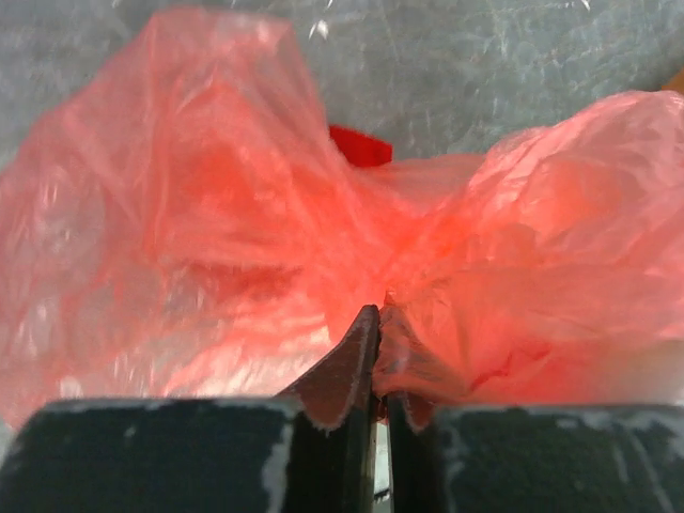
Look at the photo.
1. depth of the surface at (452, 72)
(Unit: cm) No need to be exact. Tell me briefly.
The estimated depth of the surface at (452, 72) from the camera is 31 centimeters.
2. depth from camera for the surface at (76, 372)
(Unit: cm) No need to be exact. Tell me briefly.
The surface at (76, 372) has a depth from the camera of 23 centimeters.
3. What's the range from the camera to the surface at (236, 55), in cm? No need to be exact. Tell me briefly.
The estimated depth of the surface at (236, 55) from the camera is 24 centimeters.
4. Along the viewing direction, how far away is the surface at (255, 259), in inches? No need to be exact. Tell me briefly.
The distance between the lens and the surface at (255, 259) is 9 inches.
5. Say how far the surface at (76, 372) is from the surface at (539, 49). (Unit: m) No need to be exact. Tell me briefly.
The surface at (76, 372) and the surface at (539, 49) sit about 0.37 meters from each other.
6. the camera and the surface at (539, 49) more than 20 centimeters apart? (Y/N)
Y
